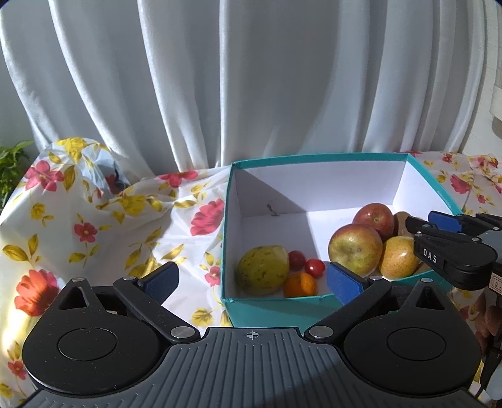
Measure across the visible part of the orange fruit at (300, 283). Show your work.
True size ≈ 3.8 cm
Edge pixels: (284, 284), (317, 283)
Apparent size = √((317 - 284)² + (284 - 283)²) = 33 px
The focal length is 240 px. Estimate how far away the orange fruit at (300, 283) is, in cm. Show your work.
Depth = focal length · true size / apparent size = 240 · 3.8 / 33 = 27.6 cm
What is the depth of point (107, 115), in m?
0.374
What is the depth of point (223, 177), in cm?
46.8
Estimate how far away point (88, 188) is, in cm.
34.7
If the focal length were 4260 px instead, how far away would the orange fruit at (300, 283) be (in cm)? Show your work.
Depth = focal length · true size / apparent size = 4260 · 3.8 / 33 = 490.5 cm
